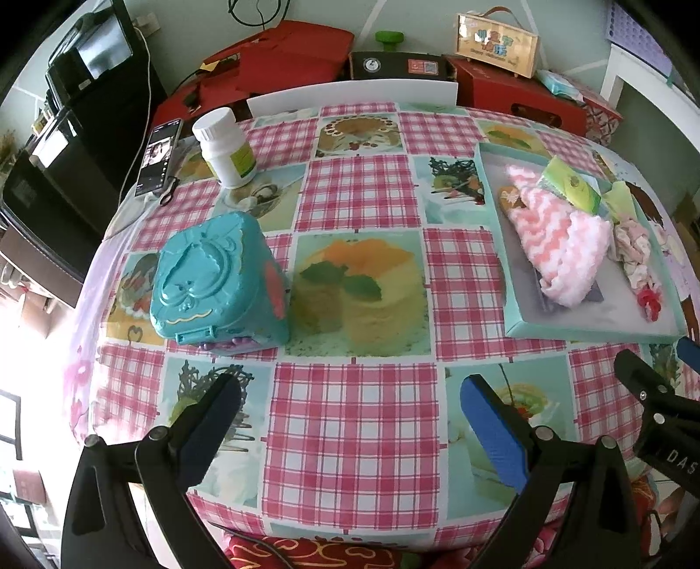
Operator: what depth is pixel <488, 484> at
I need it in metres. Round it. Leave out the unit.
Robot: 0.14
Operator: Give me the depth of pixel <308, 155>. I need it in metres. Round it. Leave out the unit.
Robot: 0.32
Operator: For the log: distance between pixel <308, 155> and pixel <563, 178> (metres)? Round it. Leave out the unit.
Robot: 0.30
